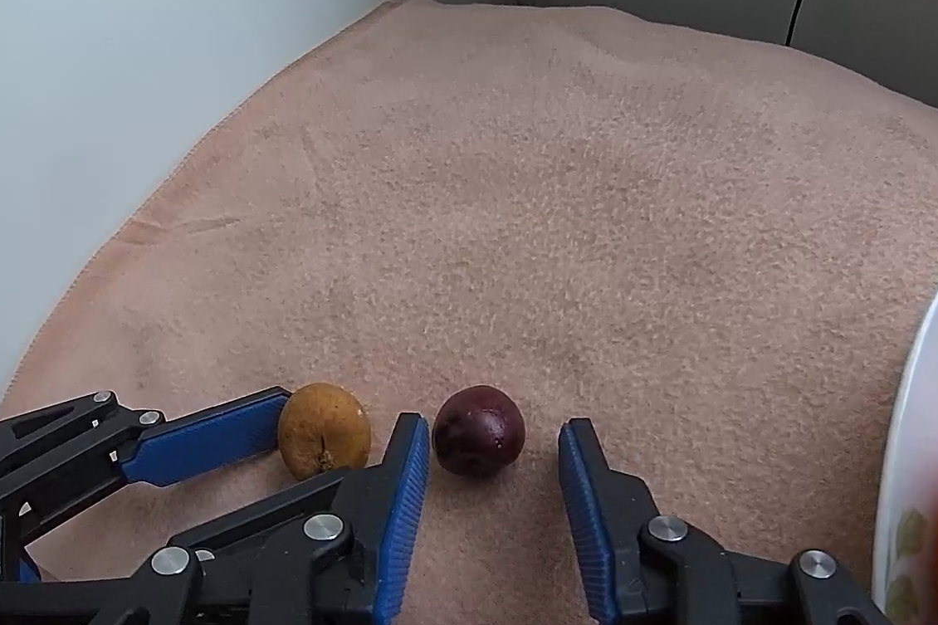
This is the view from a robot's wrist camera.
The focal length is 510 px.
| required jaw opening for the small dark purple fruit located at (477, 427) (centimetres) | 2.3 |
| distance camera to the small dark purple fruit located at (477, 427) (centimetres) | 11.9 |
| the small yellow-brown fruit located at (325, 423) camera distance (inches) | 4.9 |
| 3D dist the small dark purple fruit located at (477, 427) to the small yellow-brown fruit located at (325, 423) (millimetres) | 40 |
